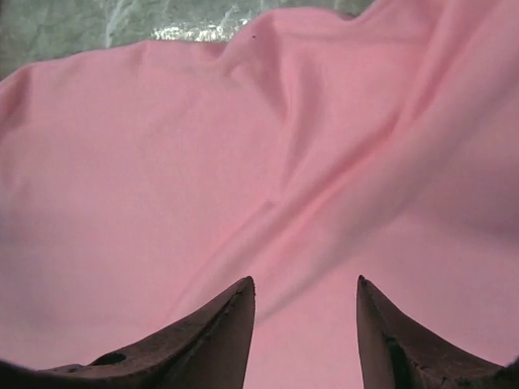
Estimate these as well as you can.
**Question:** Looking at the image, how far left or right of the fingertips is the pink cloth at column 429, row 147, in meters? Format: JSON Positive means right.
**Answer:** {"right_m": 0.053}

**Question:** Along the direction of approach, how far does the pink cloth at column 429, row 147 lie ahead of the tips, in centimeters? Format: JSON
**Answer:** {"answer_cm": 5.8}

